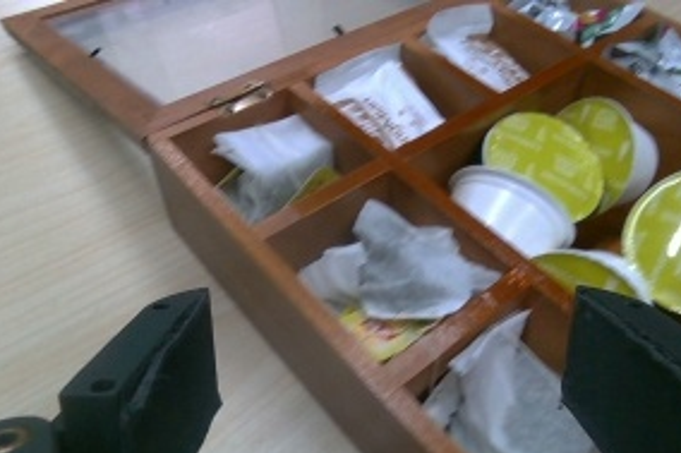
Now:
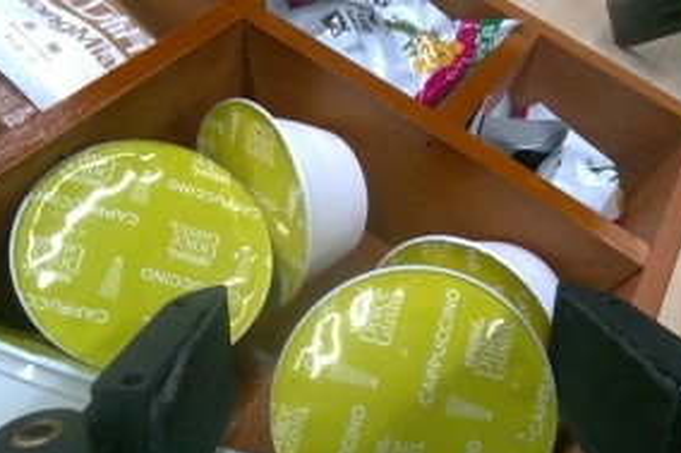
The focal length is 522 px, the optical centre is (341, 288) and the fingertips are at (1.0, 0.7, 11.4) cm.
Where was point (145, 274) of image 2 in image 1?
[543, 174]
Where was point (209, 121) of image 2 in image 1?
[564, 112]
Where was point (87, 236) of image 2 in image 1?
[517, 151]
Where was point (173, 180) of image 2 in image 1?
[555, 134]
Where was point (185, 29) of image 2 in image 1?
[558, 64]
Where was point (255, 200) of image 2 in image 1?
[595, 151]
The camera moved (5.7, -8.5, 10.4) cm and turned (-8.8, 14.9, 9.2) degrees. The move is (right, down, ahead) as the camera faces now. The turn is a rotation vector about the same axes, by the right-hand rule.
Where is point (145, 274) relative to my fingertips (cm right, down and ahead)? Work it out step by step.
In image 1: (543, 174)
Lens distortion: small
Corrected for the turn = (543, 174) rotated by (8.8, -14.9, -9.2) degrees = (378, 76)
Shift in x = 378 - 145 = 233 px
Pixels from centre = 378 - 341 = 37 px
Depth = (focal length · move right - pixels from centre · move ahead) / shift = (522 · 5.7 - 37 · 10.4) / 233 = (2975.4 - 384.8) / 233 = 2590.6 / 233 = 11.1 cm
Right of the camera = (x - centre x) · depth / focal length = (145 - 341) · 11.1 / 522 = -4.2 cm
Down from the camera = (y - centre y) · depth / focal length = (274 - 288) · 11.1 / 522 = -0.3 cm
Offset = (right, down, depth) - fingertips = (-4.2, -0.3, 11.1) - (1.0, 0.7, 11.4) = (-5.2, -1.0, -0.3) cm
Is that point where the fingertips would close? no
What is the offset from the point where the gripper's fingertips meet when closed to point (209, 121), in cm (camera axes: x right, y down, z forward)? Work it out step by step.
In image 1: (564, 112)
Lens distortion: small
Corrected for the turn = (564, 112) rotated by (8.8, -14.9, -9.2) degrees = (390, 9)
Shift in x = 390 - 209 = 181 px
Pixels from centre = 390 - 341 = 49 px
Depth = (focal length · move right - pixels from centre · move ahead) / shift = (522 · 5.7 - 49 · 10.4) / 181 = (2975.4 - 509.6) / 181 = 2465.8 / 181 = 13.6 cm
Right of the camera = (x - centre x) · depth / focal length = (209 - 341) · 13.6 / 522 = -3.4 cm
Down from the camera = (y - centre y) · depth / focal length = (121 - 288) · 13.6 / 522 = -4.4 cm
Offset = (right, down, depth) - fingertips = (-3.4, -4.4, 13.6) - (1.0, 0.7, 11.4) = (-4.4, -5.1, 2.2) cm
Is that point where the fingertips would close? no
